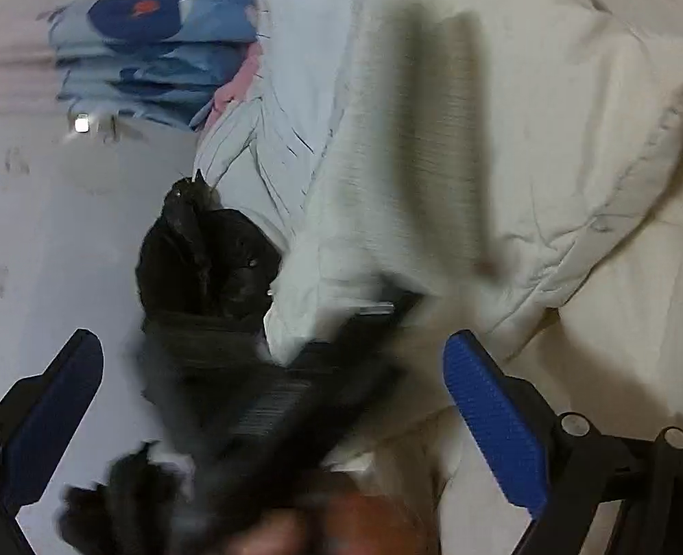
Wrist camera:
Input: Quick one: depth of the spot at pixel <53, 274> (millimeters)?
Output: It's roughly 1143 millimeters from the lens.
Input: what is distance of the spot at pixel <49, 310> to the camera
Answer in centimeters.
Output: Approximately 109 centimeters.
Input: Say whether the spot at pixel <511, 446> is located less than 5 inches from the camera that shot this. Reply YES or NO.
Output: YES
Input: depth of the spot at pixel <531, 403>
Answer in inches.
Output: That's 3 inches.
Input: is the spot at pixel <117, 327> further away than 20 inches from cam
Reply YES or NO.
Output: YES
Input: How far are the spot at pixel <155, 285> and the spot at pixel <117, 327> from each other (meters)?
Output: Just about 0.55 meters.
